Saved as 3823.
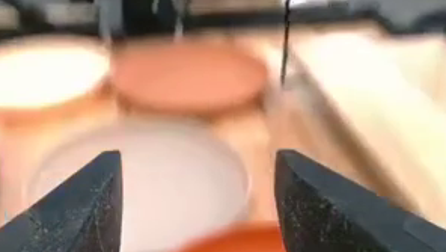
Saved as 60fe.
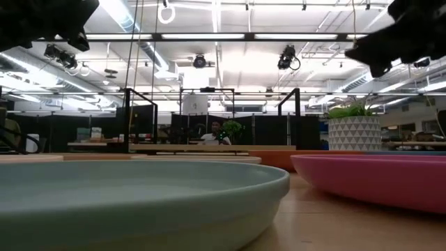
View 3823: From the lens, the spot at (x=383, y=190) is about 42.2 centimeters away.
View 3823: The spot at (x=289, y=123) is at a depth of 51.0 centimeters.
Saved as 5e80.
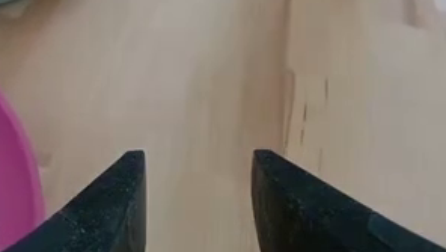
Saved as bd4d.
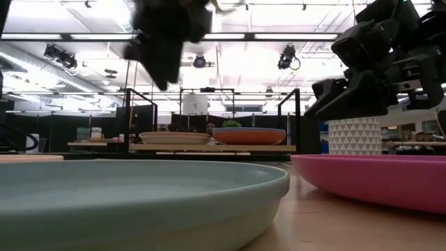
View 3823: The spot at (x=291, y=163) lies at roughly 10.2 centimeters from the camera.
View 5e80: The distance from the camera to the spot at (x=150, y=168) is 19.4 centimeters.
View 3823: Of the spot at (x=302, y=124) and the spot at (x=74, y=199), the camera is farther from the spot at (x=302, y=124).
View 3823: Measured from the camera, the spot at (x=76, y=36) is 69.5 centimeters away.
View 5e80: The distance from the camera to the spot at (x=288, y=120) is 22.8 centimeters.
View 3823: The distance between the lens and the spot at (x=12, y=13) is 67.7 centimeters.
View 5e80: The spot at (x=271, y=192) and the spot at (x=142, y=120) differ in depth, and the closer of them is the spot at (x=271, y=192).
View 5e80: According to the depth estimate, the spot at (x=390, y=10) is 30.4 centimeters from the camera.
